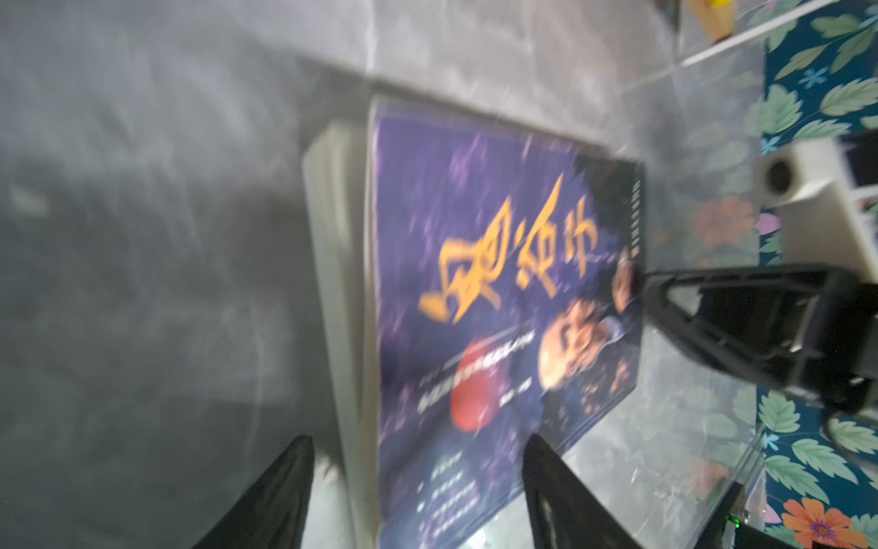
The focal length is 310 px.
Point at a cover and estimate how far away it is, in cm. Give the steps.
Position in the image: (507, 223)
Opposite edges: (506, 128), (508, 502)
Size in pixels = sqrt((508 - 506)**2 + (502 - 128)**2) = 374 px
Physical size ~ 15.5 cm
Depth = focal length * physical size / size in pixels = 310 * 15.5 / 374 = 12.8 cm
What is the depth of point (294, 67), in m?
0.097
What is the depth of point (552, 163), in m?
0.146
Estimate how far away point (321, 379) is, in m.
0.105
